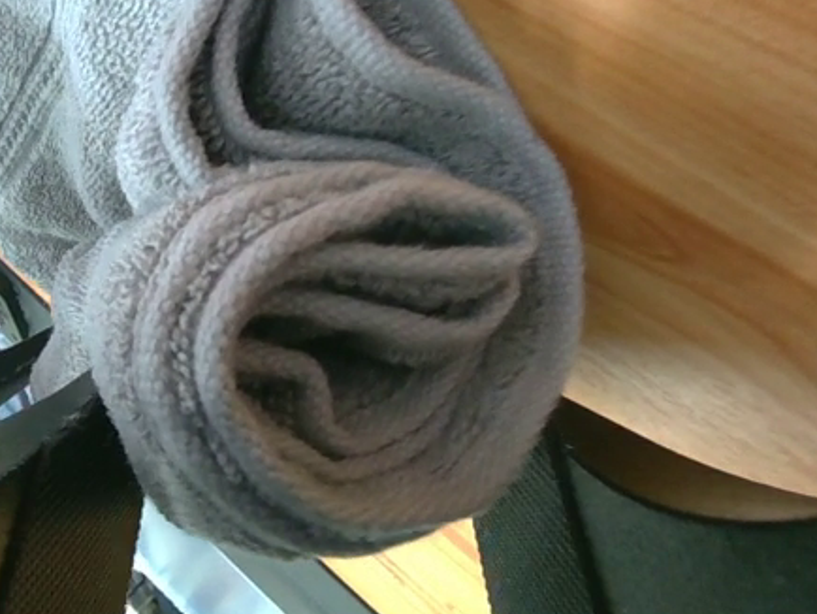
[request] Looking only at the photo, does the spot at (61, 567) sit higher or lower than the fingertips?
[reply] lower
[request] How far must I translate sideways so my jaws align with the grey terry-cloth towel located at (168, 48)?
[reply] 19 mm to the left
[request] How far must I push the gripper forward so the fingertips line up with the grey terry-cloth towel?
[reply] 6 mm
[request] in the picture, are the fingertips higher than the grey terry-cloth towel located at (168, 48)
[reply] no
